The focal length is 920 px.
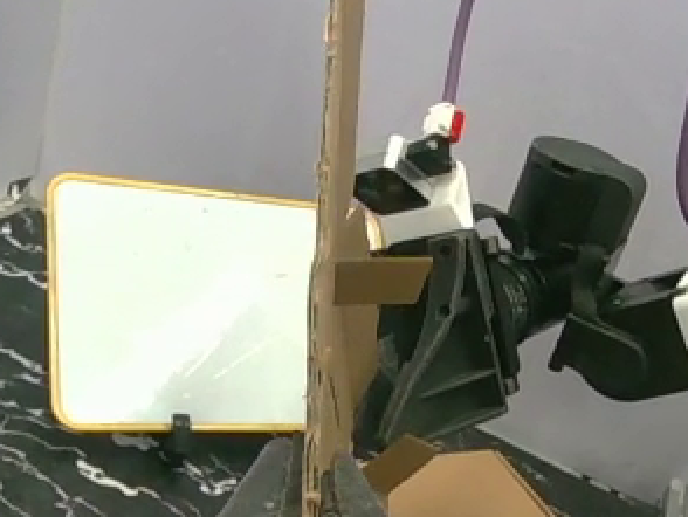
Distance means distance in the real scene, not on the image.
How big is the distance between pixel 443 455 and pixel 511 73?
32.7 cm

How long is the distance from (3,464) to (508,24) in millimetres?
531

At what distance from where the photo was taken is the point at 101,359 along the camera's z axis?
680mm

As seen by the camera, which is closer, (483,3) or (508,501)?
(508,501)

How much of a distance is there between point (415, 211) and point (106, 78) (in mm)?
568

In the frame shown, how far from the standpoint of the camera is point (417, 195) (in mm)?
499

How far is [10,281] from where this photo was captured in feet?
2.765

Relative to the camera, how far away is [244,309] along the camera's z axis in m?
0.755

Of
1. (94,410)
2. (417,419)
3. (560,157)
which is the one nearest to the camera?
(417,419)

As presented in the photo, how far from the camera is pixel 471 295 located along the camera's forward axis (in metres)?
0.477

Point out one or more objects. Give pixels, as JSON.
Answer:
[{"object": "sheet", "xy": [345, 139]}]

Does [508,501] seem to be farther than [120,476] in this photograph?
Yes

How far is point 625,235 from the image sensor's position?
21.09 inches

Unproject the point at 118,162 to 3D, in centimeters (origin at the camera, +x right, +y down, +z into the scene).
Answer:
(-24.2, -10.1, 99.5)

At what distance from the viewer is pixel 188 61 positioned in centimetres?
92.3

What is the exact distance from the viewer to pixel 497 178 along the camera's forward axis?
0.832 m

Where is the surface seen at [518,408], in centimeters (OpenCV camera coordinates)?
(17.1, 14.8, 89.9)

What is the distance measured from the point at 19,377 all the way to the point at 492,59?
47.4 cm
